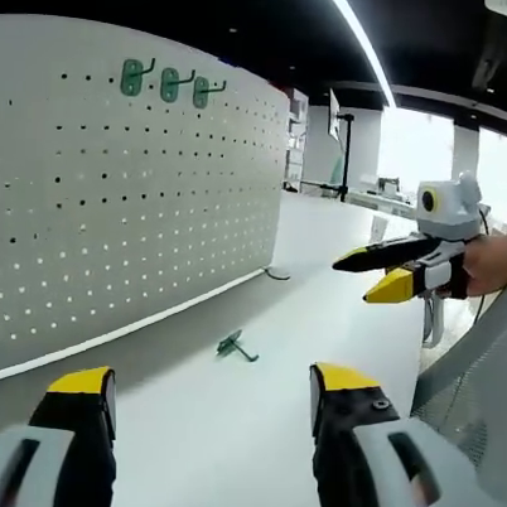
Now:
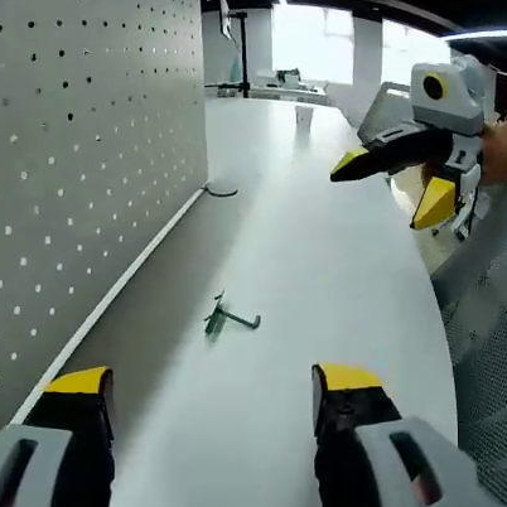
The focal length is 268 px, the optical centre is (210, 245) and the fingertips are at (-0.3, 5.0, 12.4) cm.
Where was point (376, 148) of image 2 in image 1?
[376, 249]
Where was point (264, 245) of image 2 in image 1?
[290, 316]
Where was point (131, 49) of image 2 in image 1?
[226, 156]
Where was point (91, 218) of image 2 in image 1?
[158, 262]
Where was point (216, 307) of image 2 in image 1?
[230, 337]
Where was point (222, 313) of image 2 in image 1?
[235, 345]
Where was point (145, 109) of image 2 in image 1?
[229, 199]
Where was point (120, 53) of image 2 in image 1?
[217, 158]
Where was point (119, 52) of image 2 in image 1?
[217, 157]
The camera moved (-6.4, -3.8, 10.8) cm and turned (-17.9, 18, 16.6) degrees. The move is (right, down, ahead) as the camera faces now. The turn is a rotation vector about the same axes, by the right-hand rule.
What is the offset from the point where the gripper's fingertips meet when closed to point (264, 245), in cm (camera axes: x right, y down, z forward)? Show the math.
Same point in image 1: (290, 316)
Lens distortion: too large to triangulate
Depth by eye ≈ 32.2 cm
Right of the camera = (x - centre x) * depth / focal length = (264 - 210) * 32.2 / 268 = 6.5 cm
Down from the camera = (y - centre y) * depth / focal length = (245 - 245) * 32.2 / 268 = 0.0 cm
From the fingertips = (right, down, depth) - fingertips = (6.5, 0.0, 32.2) - (-0.3, 5.0, 12.4) = (6.8, -5.0, 19.8) cm
Between the fingers? no
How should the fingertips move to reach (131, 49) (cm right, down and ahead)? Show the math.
Same point in image 1: (226, 156)
Lens distortion: too large to triangulate
Depth by eye ≈ 19.6 cm
Right of the camera ≈ -7.4 cm
Down from the camera ≈ -18.5 cm
From the fingertips = (right, down, depth) - fingertips = (-7.4, -18.5, 19.6) - (-0.3, 5.0, 12.4) = (-7.1, -23.5, 7.2) cm
Between the fingers? no
